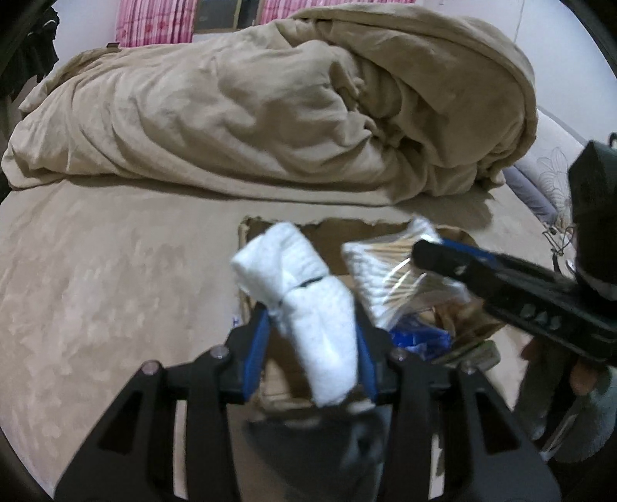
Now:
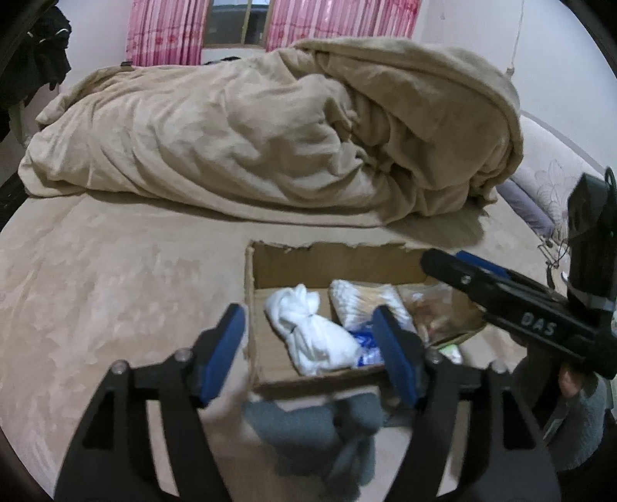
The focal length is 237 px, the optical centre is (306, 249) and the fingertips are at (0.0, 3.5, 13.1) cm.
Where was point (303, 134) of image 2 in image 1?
[306, 97]
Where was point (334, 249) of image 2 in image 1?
[348, 226]
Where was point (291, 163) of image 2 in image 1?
[292, 131]
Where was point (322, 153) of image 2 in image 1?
[327, 119]
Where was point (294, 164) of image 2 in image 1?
[294, 132]
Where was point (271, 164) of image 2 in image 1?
[269, 132]
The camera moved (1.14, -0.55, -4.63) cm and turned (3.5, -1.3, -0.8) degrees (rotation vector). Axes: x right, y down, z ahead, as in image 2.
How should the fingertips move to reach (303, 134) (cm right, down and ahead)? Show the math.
In image 1: (306, 97)
Lens distortion: too large to triangulate
Depth by eye ≈ 28.8 cm
Right of the camera ≈ -0.4 cm
Down from the camera ≈ -15.3 cm
From the fingertips = (right, down, depth) - fingertips = (-0.4, -15.3, 28.8) - (0.0, 3.5, 13.1) = (-0.4, -18.8, 15.7) cm
Between the fingers? no
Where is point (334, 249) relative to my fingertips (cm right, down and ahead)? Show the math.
In image 1: (348, 226)
Lens distortion: small
Corrected for the turn = (348, 226) rotated by (-3.5, 1.3, 0.8) degrees = (354, 241)
Disparity in x = 354 - 334 = 20 px
Pixels from centre = 354 - 306 = 48 px
Depth = (focal length · move right - pixels from centre · move ahead) / disparity = (237 · 1.14 - 48 · (-4.63)) / 20 = (270.18 - (-222.24)) / 20 = 492.42 / 20 = 24.6 cm
Right of the camera = (x - centre x) · depth / focal length = (334 - 306) · 24.6 / 237 = 2.9 cm
Down from the camera = (y - centre y) · depth / focal length = (249 - 249) · 24.6 / 237 = 0.0 cm
From the fingertips = (right, down, depth) - fingertips = (2.9, 0.0, 24.6) - (0.0, 3.5, 13.1) = (2.9, -3.5, 11.5) cm
Between the fingers? no
